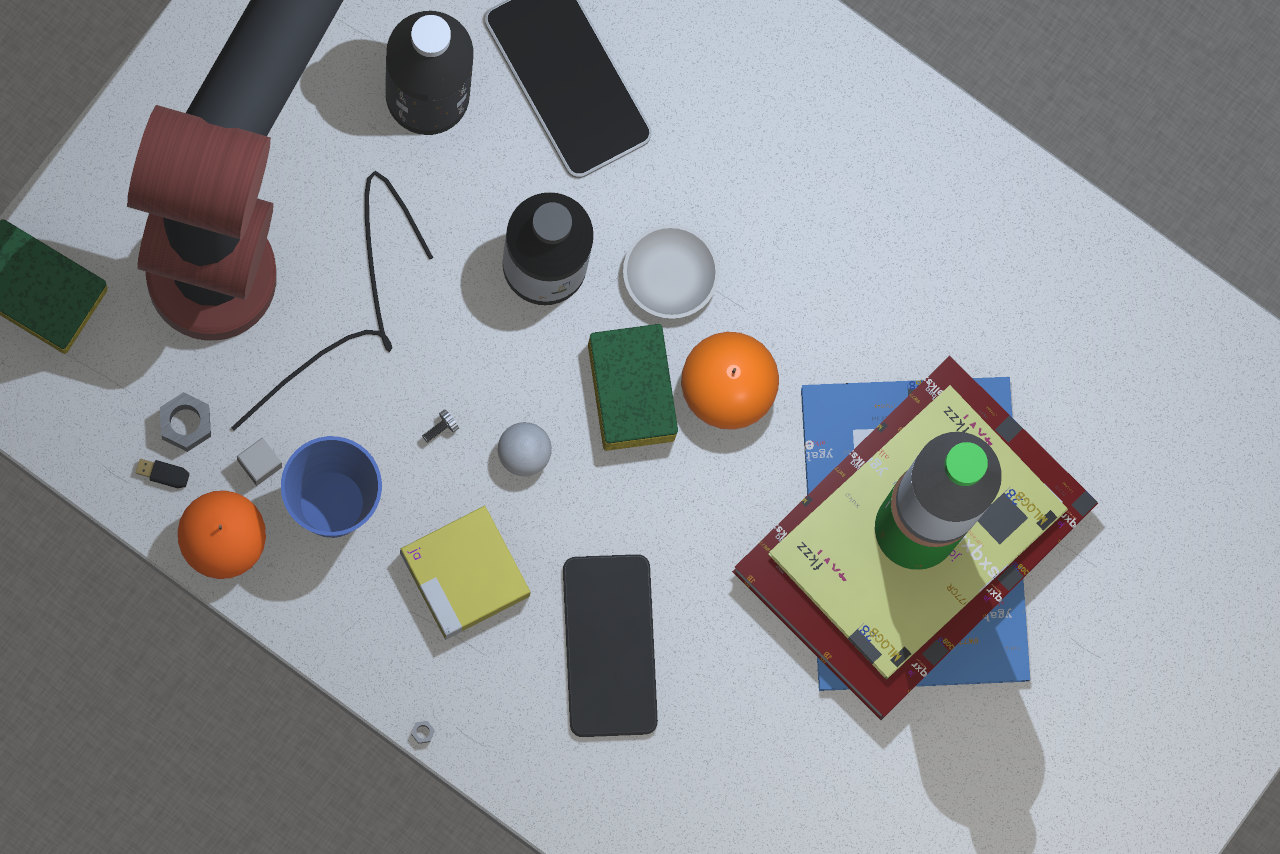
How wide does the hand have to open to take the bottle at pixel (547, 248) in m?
0.07 metres

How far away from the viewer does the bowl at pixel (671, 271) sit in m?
3.67 metres

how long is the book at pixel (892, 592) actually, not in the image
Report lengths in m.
0.20 metres

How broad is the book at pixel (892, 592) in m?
0.13 metres

